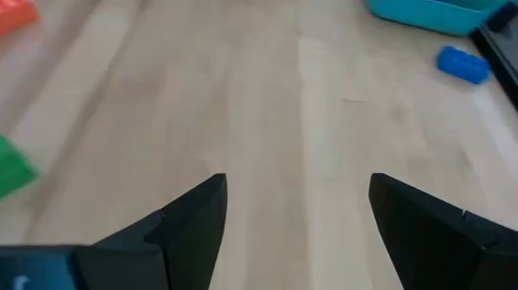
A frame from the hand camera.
### Hand placement for shoving the orange block at <6, 10> away from the gripper: right or left side of it, from the camera's view?
Right

### Does nudging the orange block at <6, 10> toward the left edge of the picture mean closing in on the blue block at <461, 64> sideways?
No

### If the image were mistakenly rotated a full 360 degrees, which side of centre would the blue block at <461, 64> land on, left or right?
Right

### With a gradient filter shading the upper part of the frame, which of the blue block at <461, 64> or the orange block at <6, 10> receives heavier shading?
The orange block

### Is the sign of range_to(the orange block at <6, 10>) minus range_to(the blue block at <461, 64>) negative or positive?
Negative

